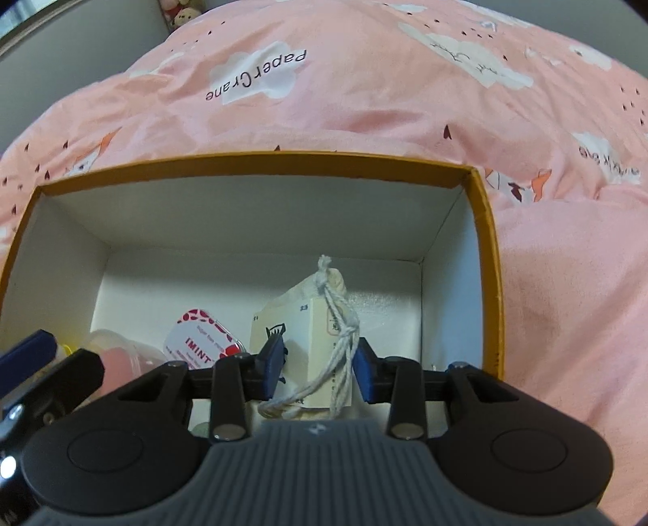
### Estimate depth: the drawstring pouch at (x=307, y=323). [centimetres] Leave out the unit.
12.9

### Estimate depth: the orange-rimmed box at (x=488, y=259). [centimetres] Leave out the unit.
11.1

### Estimate depth: point (x=348, y=326). [centimetres] Leave out the unit.
12.8

### Estimate depth: point (x=477, y=94). [centimetres] Leave out the unit.
29.7

### Estimate depth: point (x=529, y=54). [centimetres] Leave out the unit.
40.2

### Estimate depth: point (x=429, y=26). [centimetres] Leave out the unit.
39.8

### Find the distance between point (x=124, y=218) and the camera. [centimetres] Leave out the unit.
19.6

